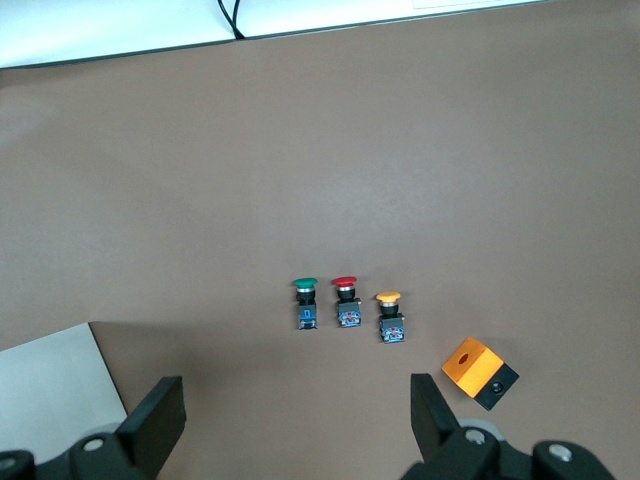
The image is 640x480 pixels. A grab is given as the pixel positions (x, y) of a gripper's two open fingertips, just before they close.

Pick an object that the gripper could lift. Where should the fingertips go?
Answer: [[293, 303], [321, 300]]

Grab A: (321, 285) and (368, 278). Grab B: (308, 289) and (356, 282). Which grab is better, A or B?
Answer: A

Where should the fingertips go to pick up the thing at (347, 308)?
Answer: [[330, 302], [365, 298]]

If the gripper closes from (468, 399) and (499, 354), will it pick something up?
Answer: Yes

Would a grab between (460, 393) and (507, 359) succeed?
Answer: Yes

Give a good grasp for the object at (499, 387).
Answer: [[461, 393], [497, 353]]

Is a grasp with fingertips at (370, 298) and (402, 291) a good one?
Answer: Yes

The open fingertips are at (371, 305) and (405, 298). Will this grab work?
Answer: Yes

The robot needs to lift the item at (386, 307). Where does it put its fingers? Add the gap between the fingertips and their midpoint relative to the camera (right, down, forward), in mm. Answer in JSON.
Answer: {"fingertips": [[372, 317], [407, 313]], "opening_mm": 58, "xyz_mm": [112, 121, 635]}

